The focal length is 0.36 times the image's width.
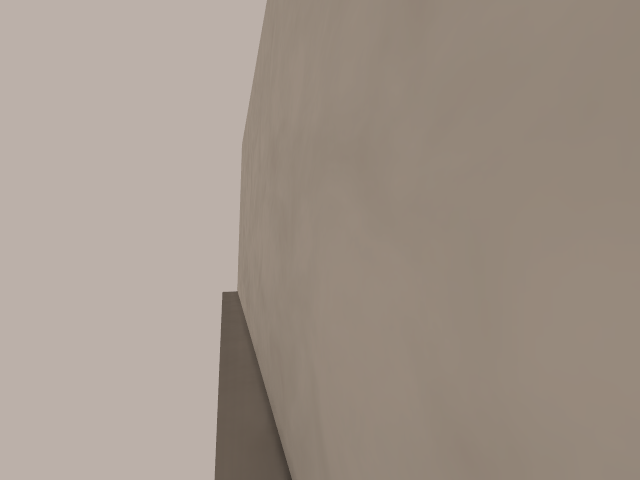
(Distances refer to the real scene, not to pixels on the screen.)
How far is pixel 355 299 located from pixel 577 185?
0.364 m

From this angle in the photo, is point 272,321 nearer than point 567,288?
No

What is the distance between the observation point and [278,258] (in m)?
1.196

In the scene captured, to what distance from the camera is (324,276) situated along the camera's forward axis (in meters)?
0.645

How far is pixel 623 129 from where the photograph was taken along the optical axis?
0.165 metres

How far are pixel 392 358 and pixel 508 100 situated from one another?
349mm

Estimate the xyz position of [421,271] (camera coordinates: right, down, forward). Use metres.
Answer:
(0.134, 0.042, 0.329)

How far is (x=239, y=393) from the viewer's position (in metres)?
1.375

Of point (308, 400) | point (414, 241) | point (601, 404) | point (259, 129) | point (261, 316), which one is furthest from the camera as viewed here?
point (259, 129)

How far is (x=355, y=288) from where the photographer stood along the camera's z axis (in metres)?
0.492

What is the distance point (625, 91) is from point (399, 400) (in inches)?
15.52

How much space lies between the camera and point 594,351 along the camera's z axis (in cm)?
17.4

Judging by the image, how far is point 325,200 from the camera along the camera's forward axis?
655 millimetres

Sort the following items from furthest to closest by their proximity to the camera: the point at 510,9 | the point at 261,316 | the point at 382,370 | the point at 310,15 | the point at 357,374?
the point at 261,316
the point at 310,15
the point at 357,374
the point at 382,370
the point at 510,9

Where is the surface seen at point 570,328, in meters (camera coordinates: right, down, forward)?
(0.187, 0.066, 0.187)

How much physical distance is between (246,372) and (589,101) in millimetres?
1840

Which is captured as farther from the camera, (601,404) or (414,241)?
(414,241)

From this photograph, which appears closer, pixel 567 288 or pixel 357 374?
pixel 567 288

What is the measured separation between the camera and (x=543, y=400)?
7.91 inches

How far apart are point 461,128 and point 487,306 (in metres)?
0.193

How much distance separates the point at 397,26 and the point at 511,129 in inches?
11.46

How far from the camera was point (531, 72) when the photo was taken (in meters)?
0.216

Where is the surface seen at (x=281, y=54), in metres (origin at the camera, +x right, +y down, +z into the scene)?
(-0.199, -0.957, 1.289)
